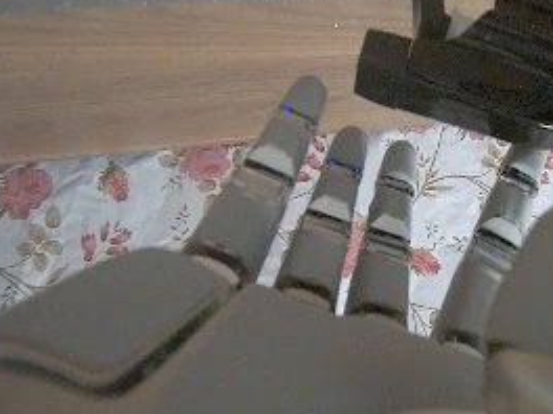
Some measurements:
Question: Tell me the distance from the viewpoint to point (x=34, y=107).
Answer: I'd say 55.4 centimetres.

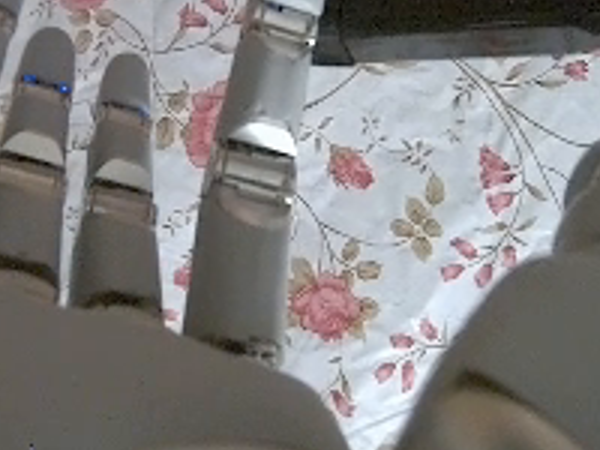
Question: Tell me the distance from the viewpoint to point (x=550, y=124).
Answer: I'd say 63.1 centimetres.

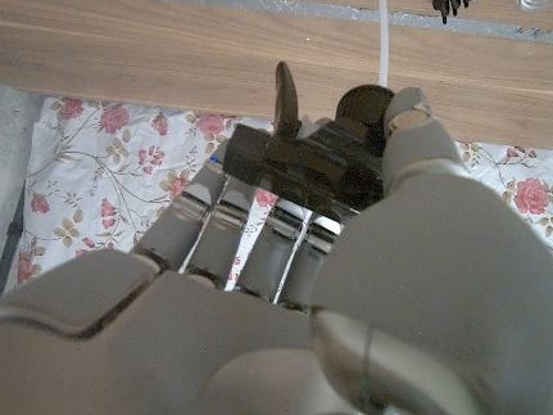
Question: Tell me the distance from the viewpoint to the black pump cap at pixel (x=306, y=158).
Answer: I'd say 10.6 centimetres.

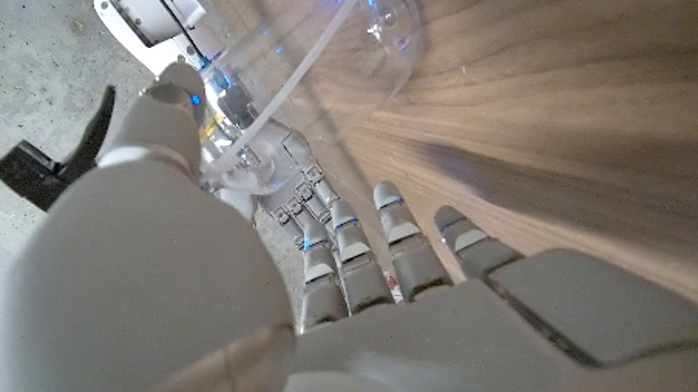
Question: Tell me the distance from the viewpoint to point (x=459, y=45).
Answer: I'd say 15.3 centimetres.

